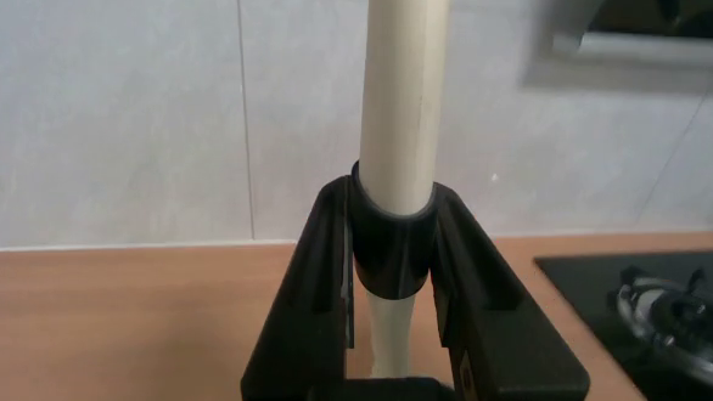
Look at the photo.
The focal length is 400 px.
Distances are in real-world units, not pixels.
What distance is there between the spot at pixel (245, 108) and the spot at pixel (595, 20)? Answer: Roughly 51.5 cm.
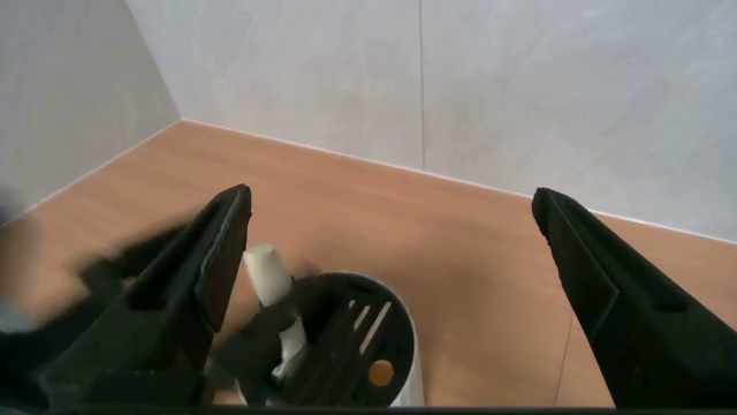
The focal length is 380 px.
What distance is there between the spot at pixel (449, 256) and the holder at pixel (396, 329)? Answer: Roughly 34.0 cm.
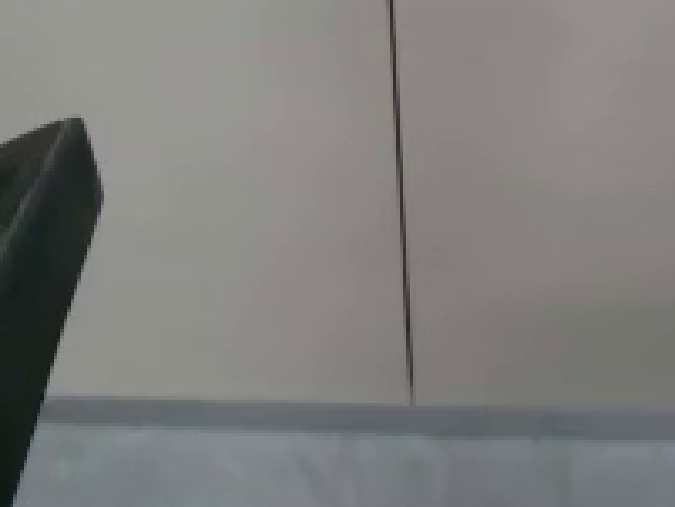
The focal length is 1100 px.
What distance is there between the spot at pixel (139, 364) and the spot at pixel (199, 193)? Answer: Roughly 19.9 cm.
